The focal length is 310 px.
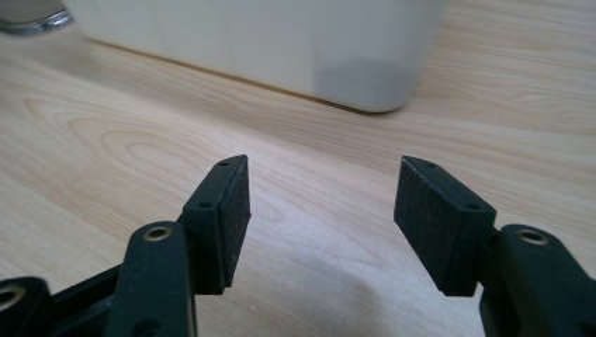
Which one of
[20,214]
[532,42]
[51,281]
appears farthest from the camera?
[532,42]

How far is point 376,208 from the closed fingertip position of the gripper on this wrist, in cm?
4.6

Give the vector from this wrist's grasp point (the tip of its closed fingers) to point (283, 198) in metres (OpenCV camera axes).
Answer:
(-0.016, 0.009, 0.039)

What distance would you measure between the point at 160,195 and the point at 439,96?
18.1 centimetres

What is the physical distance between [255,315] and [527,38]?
0.977ft

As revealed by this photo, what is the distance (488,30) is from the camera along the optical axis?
263mm

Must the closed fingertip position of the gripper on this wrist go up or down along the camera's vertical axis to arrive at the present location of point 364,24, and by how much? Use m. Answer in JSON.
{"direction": "up", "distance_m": 0.075}

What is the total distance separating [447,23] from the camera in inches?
10.70

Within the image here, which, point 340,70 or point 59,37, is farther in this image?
point 59,37

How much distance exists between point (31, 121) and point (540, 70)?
350 millimetres

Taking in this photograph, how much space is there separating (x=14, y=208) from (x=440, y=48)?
29.4 centimetres

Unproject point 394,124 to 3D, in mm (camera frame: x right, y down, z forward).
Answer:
(58, -27, 185)

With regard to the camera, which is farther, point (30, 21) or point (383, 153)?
point (30, 21)

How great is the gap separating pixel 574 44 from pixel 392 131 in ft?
0.64

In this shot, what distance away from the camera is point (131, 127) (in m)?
0.19

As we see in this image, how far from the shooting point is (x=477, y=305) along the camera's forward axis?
117 millimetres

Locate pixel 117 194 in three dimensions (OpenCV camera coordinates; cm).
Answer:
(-9.2, 1.3, 15.5)

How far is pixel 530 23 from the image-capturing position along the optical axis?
27.0 cm

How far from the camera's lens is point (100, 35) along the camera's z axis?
0.799ft

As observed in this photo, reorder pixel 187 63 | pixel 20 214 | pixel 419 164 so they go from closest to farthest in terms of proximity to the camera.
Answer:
pixel 419 164 → pixel 20 214 → pixel 187 63

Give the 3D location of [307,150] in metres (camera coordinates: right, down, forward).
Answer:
(0.005, -0.010, 0.172)

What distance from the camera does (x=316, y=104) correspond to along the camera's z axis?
19.8 cm

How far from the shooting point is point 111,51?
9.75 inches

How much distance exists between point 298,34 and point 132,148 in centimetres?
11.4

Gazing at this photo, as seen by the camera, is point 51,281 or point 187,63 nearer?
point 51,281

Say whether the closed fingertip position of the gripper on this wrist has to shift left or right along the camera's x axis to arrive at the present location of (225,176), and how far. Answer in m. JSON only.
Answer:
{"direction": "left", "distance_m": 0.029}

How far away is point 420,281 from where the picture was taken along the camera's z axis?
123 mm
